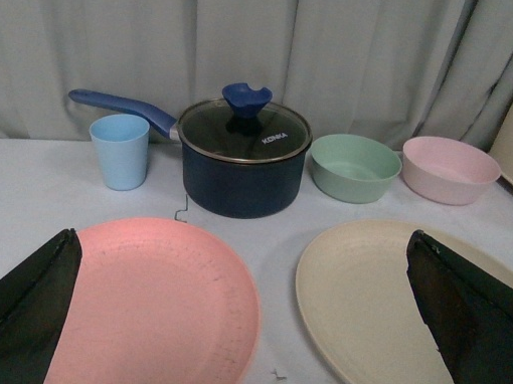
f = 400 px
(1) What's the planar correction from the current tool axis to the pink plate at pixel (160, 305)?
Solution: 4.6cm left, 25.1cm down
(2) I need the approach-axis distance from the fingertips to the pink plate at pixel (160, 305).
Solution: 17.9cm
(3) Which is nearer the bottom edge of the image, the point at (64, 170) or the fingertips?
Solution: the fingertips
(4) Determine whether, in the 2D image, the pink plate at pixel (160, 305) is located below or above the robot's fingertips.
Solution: below
